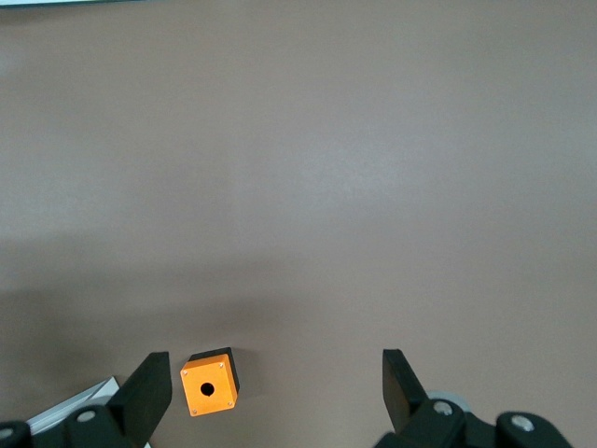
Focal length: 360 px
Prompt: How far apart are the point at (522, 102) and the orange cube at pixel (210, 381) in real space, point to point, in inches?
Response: About 27.4 in.

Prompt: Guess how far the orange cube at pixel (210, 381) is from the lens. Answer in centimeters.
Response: About 56.9 cm.

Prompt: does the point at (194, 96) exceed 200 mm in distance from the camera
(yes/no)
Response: Yes.

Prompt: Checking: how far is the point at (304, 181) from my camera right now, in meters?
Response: About 0.615 m.

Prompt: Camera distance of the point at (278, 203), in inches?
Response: About 24.3 in.

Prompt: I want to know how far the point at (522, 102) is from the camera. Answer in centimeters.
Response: About 61.2 cm.

